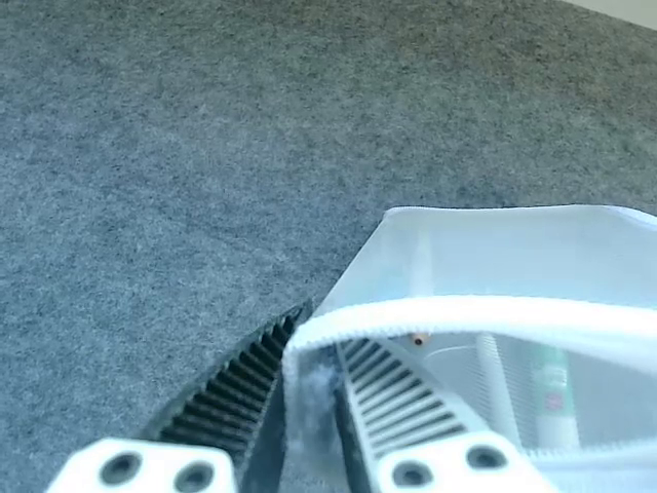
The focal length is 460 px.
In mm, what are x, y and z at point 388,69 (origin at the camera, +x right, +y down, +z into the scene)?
(45, -128, 338)

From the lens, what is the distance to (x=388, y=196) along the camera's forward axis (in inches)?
11.78

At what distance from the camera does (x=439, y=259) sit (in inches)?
10.74

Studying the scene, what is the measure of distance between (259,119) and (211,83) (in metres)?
0.045

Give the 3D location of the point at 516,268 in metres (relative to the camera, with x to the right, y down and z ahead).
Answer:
(0.112, 0.013, 0.274)

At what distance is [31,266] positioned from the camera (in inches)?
10.71

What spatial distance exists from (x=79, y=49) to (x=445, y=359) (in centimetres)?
32.5

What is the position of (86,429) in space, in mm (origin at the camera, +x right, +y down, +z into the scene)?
(-124, 95, 242)

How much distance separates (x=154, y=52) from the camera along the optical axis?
1.096ft

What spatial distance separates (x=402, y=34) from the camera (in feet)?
1.149

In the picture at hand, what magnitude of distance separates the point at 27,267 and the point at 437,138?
0.269 meters

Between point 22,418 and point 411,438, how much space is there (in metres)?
0.242

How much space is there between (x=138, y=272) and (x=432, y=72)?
0.801 ft

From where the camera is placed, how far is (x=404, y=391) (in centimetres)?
9.4

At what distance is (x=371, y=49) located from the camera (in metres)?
0.343

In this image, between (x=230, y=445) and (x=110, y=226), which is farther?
(x=110, y=226)

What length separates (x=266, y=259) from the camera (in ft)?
0.917

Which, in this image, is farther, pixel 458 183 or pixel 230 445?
pixel 458 183

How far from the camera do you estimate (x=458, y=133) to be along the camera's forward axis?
0.320 metres

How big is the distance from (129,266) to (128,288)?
0.52 inches

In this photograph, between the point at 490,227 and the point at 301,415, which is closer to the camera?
the point at 301,415
